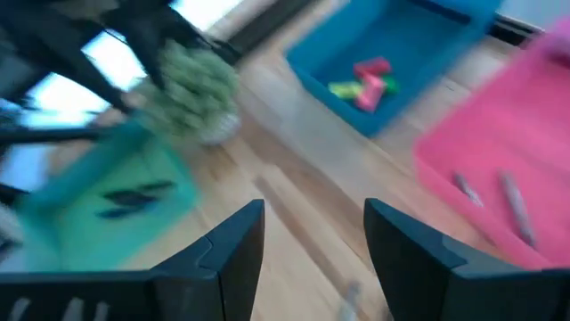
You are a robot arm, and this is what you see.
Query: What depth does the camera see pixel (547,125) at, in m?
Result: approx. 0.349 metres
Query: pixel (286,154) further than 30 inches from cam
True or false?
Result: false
